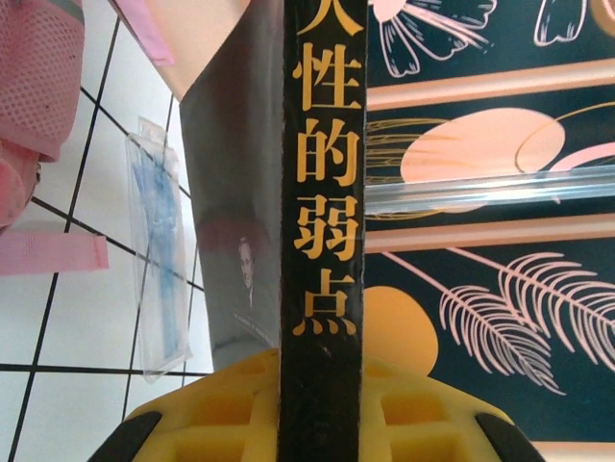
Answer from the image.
Distance of point column 79, row 304 from the lens? (Unit: centimeters) Digits only.
27.1

distance camera point column 60, row 228
(Unit: centimeters) Digits only.
25.8

How far is point column 460, row 264 from where the picture was taken? (Unit: centimeters) Digits only.
67.7

In this photo, does point column 86, row 119 lie less than 61 centimeters from the point the shot was taken from? (Y/N)
Y

What's the depth to point column 200, row 303? (Unit: centimeters) Digits only.
46.9

